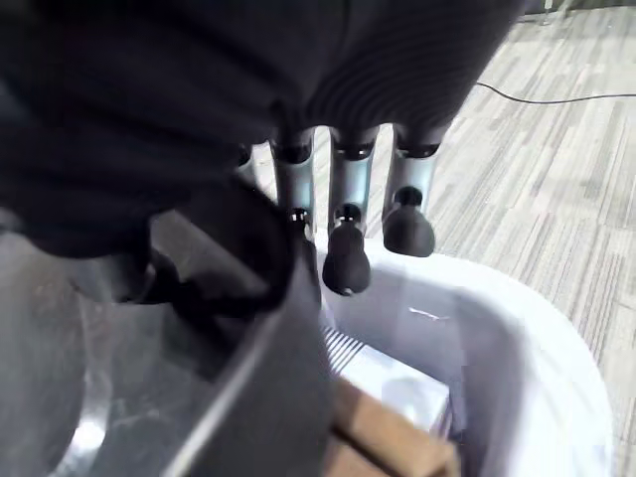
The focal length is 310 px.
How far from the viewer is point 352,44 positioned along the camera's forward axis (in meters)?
0.062

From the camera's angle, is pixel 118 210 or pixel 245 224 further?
pixel 245 224

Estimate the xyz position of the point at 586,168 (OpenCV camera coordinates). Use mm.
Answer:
(710, -213, 782)

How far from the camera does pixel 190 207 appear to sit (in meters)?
0.109

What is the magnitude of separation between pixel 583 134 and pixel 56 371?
1181mm

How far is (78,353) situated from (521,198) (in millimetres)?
934

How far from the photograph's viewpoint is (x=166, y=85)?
0.169 ft

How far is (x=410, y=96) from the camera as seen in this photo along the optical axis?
0.078 m

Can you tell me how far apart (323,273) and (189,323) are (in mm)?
57

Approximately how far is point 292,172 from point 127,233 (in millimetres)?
60

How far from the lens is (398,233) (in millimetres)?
123

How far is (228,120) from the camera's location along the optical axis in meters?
0.062

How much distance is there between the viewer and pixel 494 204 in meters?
0.795

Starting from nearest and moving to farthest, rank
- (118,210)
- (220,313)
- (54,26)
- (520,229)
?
(54,26), (118,210), (220,313), (520,229)

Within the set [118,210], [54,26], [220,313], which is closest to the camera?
[54,26]

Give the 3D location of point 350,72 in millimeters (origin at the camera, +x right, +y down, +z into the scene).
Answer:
(10, -40, 69)

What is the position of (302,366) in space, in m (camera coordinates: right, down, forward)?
(0.000, 0.035, 0.096)

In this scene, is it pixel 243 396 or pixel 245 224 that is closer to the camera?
pixel 243 396

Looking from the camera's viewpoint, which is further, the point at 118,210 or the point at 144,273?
the point at 144,273

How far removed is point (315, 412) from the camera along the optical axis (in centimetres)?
10.8

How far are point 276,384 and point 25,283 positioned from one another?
0.368ft

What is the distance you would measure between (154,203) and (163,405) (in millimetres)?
63

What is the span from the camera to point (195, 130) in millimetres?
61
